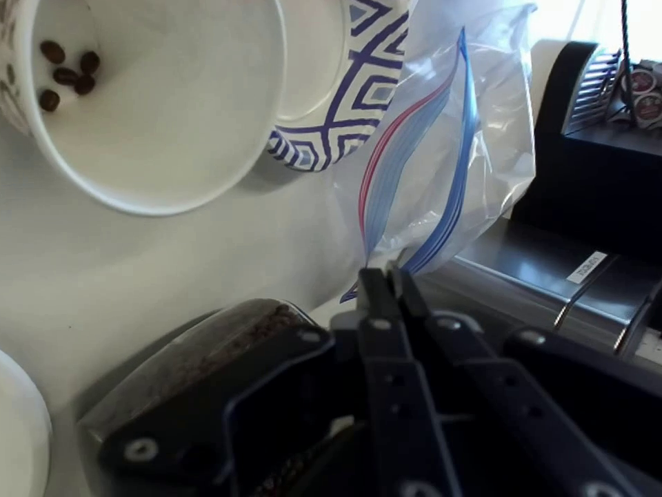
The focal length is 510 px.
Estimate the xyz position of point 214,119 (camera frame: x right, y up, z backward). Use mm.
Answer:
(-44, 49, -188)

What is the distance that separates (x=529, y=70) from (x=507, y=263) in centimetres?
19.1

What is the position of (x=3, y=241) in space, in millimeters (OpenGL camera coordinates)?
(-154, 3, -228)

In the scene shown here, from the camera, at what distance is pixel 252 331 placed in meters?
0.286

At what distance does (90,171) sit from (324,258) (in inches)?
11.32

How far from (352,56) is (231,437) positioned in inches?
12.84

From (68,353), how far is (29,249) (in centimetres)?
7.0

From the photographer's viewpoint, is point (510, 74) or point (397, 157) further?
point (510, 74)

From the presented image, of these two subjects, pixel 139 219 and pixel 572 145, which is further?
pixel 572 145

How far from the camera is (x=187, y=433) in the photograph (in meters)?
0.087

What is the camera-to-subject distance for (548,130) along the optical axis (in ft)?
2.407

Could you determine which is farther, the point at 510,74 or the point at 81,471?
the point at 510,74

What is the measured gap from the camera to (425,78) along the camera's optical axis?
41.4cm

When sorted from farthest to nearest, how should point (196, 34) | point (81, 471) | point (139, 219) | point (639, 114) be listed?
point (639, 114) > point (139, 219) > point (196, 34) > point (81, 471)

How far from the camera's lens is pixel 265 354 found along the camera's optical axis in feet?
0.366

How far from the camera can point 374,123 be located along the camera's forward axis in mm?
368

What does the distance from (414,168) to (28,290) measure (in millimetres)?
261

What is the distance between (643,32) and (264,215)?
914mm

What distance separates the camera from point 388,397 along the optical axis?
0.092 metres

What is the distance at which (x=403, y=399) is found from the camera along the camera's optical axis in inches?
3.65

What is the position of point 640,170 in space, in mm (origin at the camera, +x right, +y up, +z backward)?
(392, 100, -678)

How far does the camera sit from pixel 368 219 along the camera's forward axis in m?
0.384

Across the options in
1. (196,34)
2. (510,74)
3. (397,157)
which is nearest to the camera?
(196,34)
